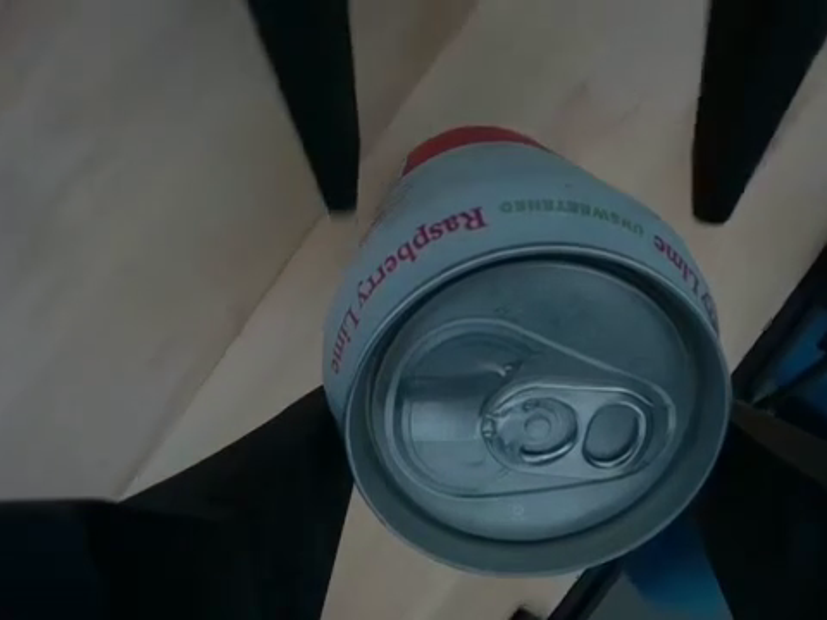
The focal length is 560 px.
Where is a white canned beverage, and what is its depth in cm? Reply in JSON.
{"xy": [528, 376], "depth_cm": 8.0}
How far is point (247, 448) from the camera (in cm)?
7.3
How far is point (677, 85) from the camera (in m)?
0.223
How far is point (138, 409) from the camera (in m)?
0.193
